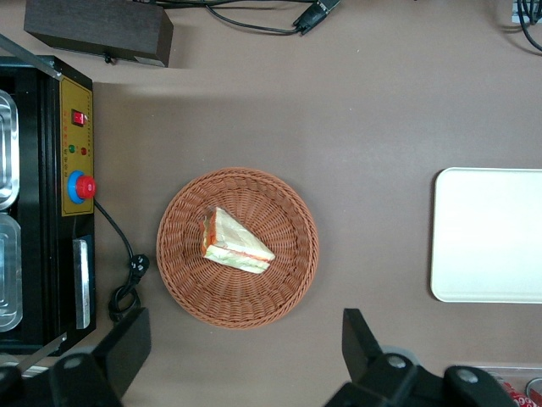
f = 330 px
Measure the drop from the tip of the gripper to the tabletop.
~48.2 centimeters

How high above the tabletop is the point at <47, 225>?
~12.8 centimeters

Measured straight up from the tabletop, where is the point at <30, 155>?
~13.3 centimeters

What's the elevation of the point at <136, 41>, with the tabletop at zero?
~7.0 centimeters

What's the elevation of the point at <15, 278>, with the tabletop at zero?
~12.2 centimeters

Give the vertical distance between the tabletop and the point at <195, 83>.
~0.0 centimeters

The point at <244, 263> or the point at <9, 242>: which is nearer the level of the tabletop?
The point at <244, 263>

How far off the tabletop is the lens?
~64.2 centimeters

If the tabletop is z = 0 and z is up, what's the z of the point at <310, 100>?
~0.0 centimeters

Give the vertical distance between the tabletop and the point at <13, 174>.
~12.7 centimeters

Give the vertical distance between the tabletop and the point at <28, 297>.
~13.7 centimeters

